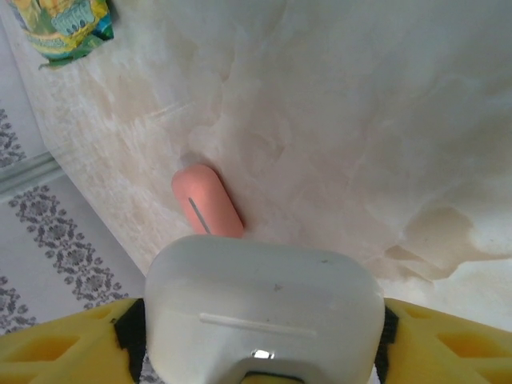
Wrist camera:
The pink case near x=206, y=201 sits 10.9 cm from the gripper's fingertips.
